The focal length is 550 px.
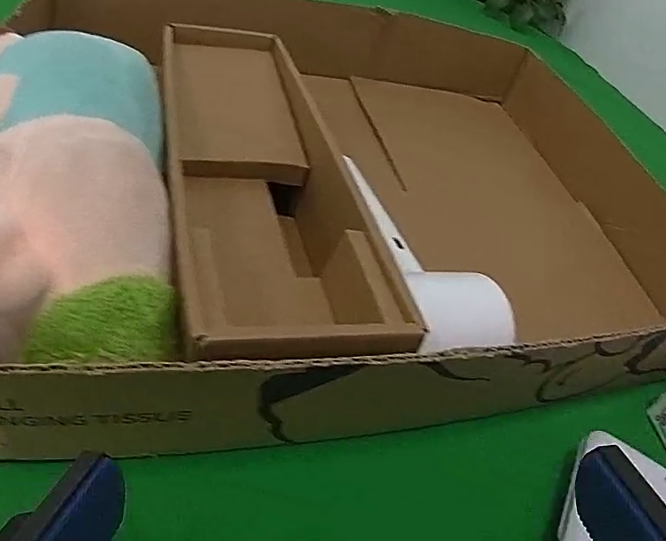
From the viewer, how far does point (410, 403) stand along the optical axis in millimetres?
238

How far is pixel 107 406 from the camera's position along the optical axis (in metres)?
0.178

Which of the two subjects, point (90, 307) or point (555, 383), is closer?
point (90, 307)

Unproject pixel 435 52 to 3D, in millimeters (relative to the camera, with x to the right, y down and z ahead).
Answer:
(111, -239, 557)

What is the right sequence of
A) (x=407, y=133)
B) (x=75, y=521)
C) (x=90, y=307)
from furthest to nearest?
1. (x=407, y=133)
2. (x=90, y=307)
3. (x=75, y=521)

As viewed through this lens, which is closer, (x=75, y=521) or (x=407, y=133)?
(x=75, y=521)

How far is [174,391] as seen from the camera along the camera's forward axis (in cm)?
17.9

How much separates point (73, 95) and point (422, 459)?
238mm

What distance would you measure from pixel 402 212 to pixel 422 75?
25.3 centimetres

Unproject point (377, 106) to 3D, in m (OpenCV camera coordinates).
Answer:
(0.043, -0.161, 0.516)

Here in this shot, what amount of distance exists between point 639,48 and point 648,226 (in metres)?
0.813

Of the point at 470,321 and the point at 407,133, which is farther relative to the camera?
the point at 407,133

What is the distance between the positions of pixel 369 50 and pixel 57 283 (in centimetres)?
45.9

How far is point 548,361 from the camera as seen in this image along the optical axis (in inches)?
9.66

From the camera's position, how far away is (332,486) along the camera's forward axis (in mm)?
235

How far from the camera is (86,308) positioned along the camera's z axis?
16.8 centimetres

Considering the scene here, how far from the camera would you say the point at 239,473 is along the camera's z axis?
0.230 m

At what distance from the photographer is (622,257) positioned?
0.444 m

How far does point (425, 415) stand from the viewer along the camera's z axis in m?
0.257

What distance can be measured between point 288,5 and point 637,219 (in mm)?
383

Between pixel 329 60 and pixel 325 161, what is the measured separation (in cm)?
27.7

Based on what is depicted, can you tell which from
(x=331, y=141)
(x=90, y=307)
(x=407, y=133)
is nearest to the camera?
(x=90, y=307)

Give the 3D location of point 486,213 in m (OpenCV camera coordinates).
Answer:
(0.122, -0.046, 0.424)
